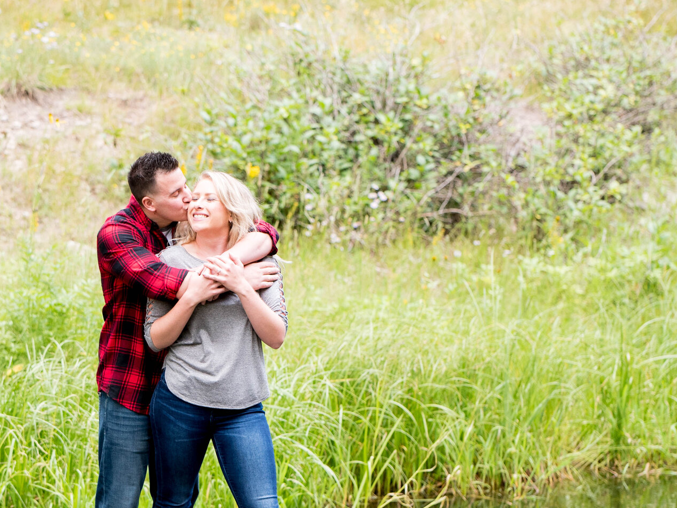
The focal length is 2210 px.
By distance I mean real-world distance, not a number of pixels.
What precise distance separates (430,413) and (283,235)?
5.88 m

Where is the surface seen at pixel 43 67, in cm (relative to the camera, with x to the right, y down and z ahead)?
(-332, -210, 2479)

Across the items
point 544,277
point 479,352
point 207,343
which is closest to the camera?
point 207,343

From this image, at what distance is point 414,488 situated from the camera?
45.9ft

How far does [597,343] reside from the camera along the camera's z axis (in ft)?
52.3

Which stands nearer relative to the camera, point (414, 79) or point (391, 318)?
point (391, 318)

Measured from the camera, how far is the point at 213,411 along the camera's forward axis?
8.34m

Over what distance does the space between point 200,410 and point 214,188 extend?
84cm

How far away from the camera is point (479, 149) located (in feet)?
71.7

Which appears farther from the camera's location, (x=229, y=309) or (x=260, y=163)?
(x=260, y=163)

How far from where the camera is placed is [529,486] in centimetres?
1420

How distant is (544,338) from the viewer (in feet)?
51.0

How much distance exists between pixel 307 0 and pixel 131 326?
21499mm

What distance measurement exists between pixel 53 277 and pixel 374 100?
7155 millimetres

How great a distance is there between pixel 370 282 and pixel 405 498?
415 cm

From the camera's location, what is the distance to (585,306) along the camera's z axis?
17914 mm

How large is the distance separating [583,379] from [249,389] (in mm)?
7246

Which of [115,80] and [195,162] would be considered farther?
[115,80]

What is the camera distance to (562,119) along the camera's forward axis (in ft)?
75.1

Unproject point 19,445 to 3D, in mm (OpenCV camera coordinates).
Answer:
(-1855, 1118, 12810)

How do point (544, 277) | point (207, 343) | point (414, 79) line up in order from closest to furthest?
1. point (207, 343)
2. point (544, 277)
3. point (414, 79)

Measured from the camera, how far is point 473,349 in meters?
14.7

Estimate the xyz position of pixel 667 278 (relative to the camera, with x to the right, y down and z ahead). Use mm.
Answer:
(2701, 205, 18398)
